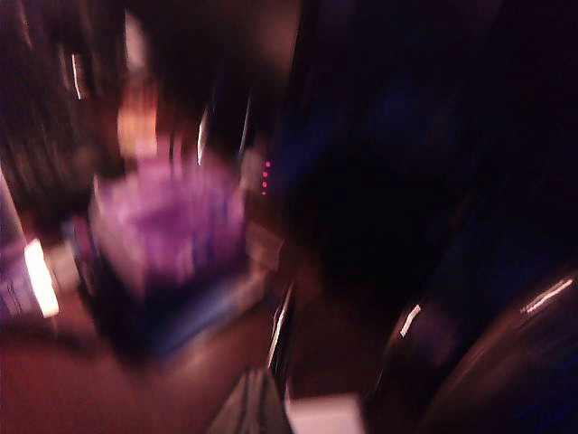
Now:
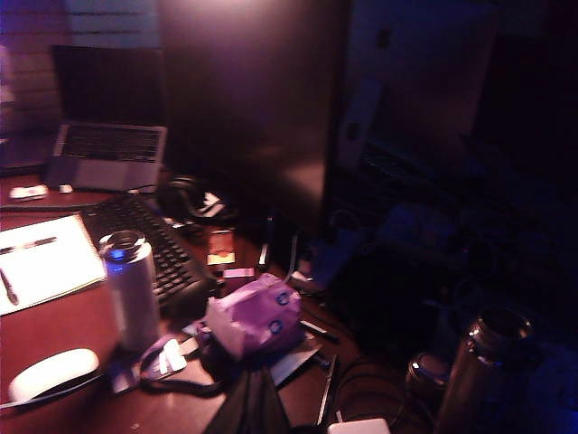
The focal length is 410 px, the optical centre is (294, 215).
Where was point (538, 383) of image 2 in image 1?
out of view
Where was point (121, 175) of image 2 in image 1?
out of view
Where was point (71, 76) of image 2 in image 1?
out of view
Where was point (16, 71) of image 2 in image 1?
out of view
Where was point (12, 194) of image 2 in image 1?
out of view
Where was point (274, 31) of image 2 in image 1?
out of view
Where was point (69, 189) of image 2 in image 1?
out of view
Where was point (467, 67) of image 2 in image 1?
out of view
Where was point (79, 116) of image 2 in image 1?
out of view
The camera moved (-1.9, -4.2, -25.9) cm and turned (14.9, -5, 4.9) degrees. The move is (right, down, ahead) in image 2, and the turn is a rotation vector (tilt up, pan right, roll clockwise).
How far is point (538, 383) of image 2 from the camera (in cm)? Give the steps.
Match in image 1: out of view, so can't triangulate
Depth ≈ 54.8 cm
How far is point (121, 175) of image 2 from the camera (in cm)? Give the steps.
Match in image 1: out of view, so can't triangulate
Depth ≈ 117.3 cm
